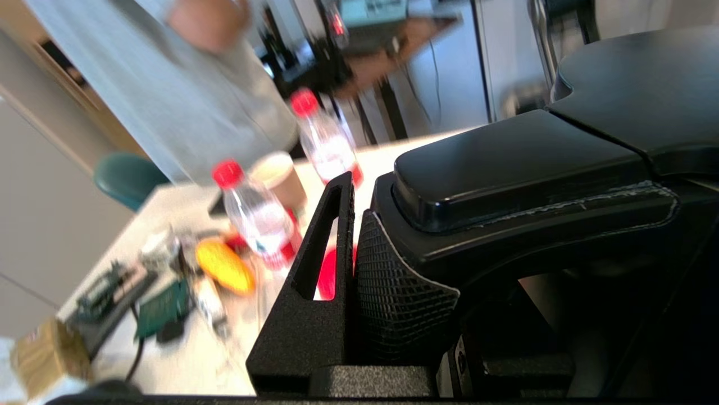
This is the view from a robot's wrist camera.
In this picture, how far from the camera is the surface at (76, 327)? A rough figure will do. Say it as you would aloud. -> Twenty-four inches
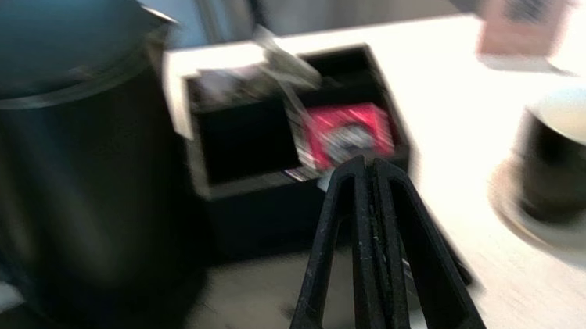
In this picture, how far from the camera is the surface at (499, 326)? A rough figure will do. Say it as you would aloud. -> Fourteen inches
